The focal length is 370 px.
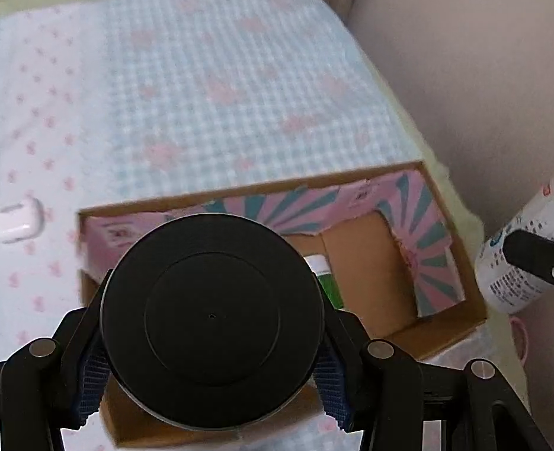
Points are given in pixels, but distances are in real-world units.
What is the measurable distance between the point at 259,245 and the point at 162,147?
281 millimetres

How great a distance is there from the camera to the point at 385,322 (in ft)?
1.04

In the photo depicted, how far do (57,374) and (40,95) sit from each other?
394 mm

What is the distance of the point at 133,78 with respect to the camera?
0.38 metres

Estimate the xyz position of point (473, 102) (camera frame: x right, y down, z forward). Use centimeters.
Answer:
(35.3, -20.0, 54.7)

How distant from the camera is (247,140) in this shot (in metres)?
0.37

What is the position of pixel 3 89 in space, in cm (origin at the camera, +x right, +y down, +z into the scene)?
(-32.6, -16.2, 32.8)

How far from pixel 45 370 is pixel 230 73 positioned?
40.5 cm

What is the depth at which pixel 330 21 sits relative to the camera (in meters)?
0.51

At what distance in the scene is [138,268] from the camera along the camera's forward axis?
3.49 inches

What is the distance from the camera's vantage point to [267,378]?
0.08 meters

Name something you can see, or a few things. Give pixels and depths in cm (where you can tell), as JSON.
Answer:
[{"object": "green label", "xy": [324, 280]}, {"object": "open cardboard box", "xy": [432, 233], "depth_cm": 30.6}, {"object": "black lid", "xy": [213, 321], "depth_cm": 8.6}, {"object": "white earbud case", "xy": [15, 221], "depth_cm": 27.3}]

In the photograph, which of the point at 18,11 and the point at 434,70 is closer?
the point at 18,11

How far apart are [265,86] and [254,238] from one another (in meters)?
0.35

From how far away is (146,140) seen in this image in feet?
1.12

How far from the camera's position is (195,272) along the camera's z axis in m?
0.09

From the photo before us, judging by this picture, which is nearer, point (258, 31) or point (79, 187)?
point (79, 187)
